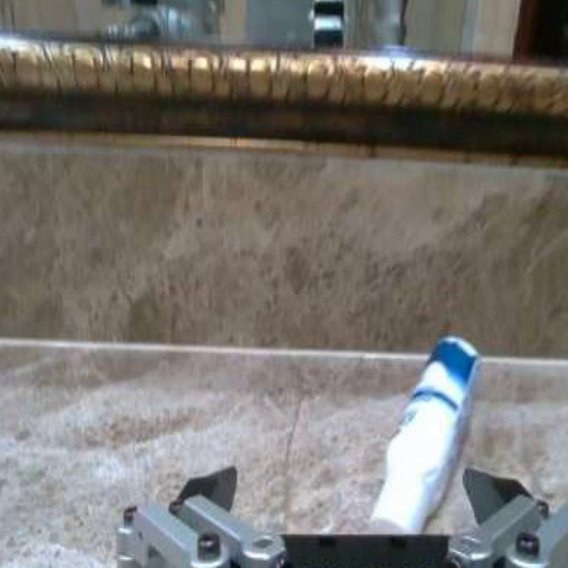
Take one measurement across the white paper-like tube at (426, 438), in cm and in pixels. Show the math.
Physical size ~ 3.6 cm
Endpoints: (399, 429), (457, 448)
Size in the image = sqrt((457 - 399)**2 + (448 - 429)**2) = 61 px
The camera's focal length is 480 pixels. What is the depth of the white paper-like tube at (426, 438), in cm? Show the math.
Distance = focal length * physical size / size in the image = 480 * 3.6 / 61 = 28.3 cm
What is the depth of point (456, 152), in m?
0.355
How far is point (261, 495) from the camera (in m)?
0.289
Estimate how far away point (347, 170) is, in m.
0.358
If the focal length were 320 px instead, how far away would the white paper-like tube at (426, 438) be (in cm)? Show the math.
Distance = focal length * physical size / size in the image = 320 * 3.6 / 61 = 18.9 cm
